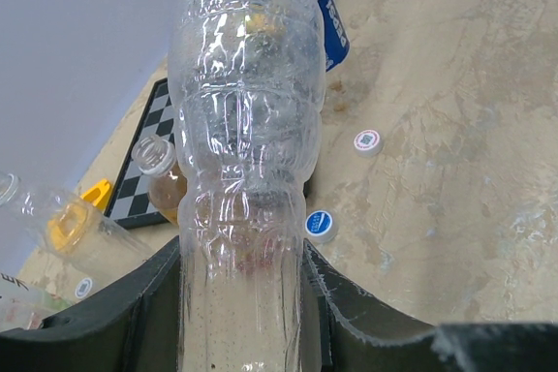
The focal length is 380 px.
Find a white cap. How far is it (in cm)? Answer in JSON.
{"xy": [320, 226], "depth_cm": 37.5}
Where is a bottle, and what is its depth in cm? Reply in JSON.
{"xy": [154, 156], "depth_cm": 28.3}
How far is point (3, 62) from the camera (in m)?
0.596
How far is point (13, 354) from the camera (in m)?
0.043
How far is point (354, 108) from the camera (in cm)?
46.4
